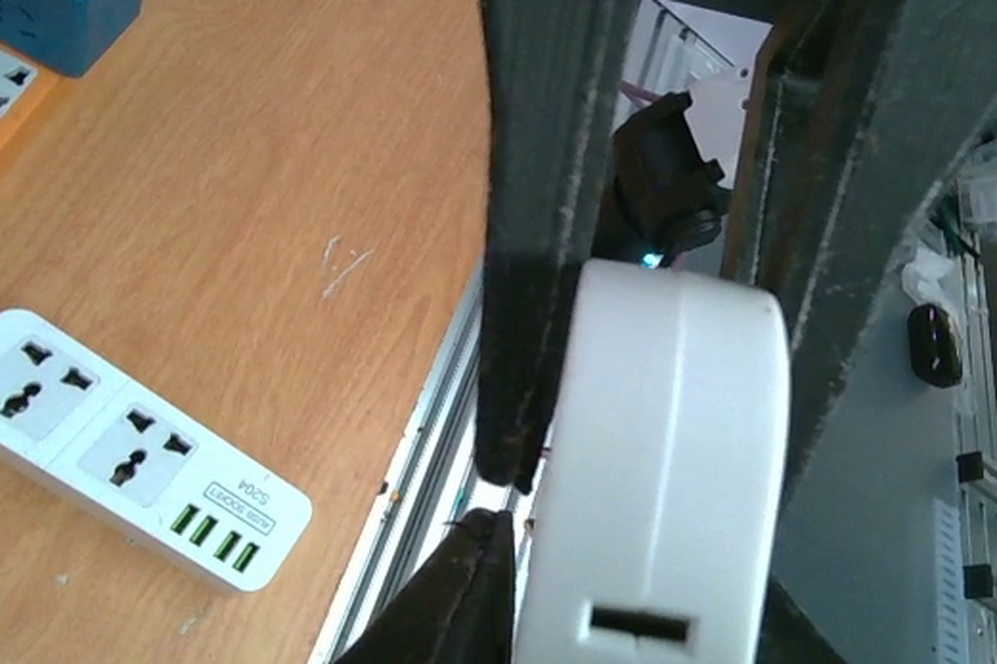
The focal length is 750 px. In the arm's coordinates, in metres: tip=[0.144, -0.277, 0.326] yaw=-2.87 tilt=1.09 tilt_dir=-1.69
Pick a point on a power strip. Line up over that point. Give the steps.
Power strip: at (66, 418)
Spot straight below the gripper: (158, 642)
Gap right in the picture ~ -0.061 m
Gap up in the picture ~ 0.079 m
Picture right, in the arm's axes = (cos(yaw), sin(yaw)) = (cos(-2.87), sin(-2.87)) = (-0.963, -0.268)
Picture up, in the arm's axes = (-sin(yaw), cos(yaw)) = (0.268, -0.963)
Move = gap right * picture right + gap up * picture up = -0.061 * (-0.963, -0.268) + 0.079 * (0.268, -0.963) = (0.080, -0.060) m
New position = tip + move = (0.144, -0.277) + (0.080, -0.060) = (0.224, -0.337) m
Length of the move = sqrt(0.080**2 + (-0.060)**2) = 0.100 m
Already lined up (within 0.02 m)? 0.100 >= 0.02, so no
